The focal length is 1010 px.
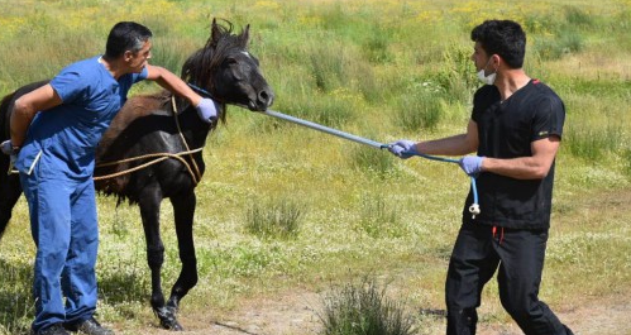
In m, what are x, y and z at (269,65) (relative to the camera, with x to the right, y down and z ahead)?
(-0.85, -1.92, 18.97)

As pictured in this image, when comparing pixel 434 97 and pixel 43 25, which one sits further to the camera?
pixel 43 25

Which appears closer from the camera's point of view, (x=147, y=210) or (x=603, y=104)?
(x=147, y=210)

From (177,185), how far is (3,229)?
170 centimetres

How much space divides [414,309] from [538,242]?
241cm

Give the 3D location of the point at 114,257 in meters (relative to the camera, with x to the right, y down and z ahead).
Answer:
(-1.76, 0.78, 8.78)

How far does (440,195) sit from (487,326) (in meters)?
4.75

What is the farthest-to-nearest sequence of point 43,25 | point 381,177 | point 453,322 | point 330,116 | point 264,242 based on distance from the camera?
point 43,25
point 330,116
point 381,177
point 264,242
point 453,322

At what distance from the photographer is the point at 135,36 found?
626 cm

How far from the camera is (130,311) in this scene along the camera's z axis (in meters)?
7.42

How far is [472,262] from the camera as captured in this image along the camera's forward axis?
5.69m

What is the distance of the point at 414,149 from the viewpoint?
20.3 ft

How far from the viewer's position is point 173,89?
6.81m

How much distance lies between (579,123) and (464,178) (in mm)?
3412

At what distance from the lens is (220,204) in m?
11.2

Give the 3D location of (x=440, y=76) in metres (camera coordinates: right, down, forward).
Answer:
(2.30, -1.68, 18.78)

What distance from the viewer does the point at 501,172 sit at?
5516 mm

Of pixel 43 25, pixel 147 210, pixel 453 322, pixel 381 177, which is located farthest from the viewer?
pixel 43 25

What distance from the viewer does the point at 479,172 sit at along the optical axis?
559 centimetres

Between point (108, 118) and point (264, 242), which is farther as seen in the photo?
point (264, 242)

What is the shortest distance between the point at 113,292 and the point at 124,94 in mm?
1925

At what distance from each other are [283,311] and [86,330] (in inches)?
65.6

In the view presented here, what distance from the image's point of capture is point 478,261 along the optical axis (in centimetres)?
569
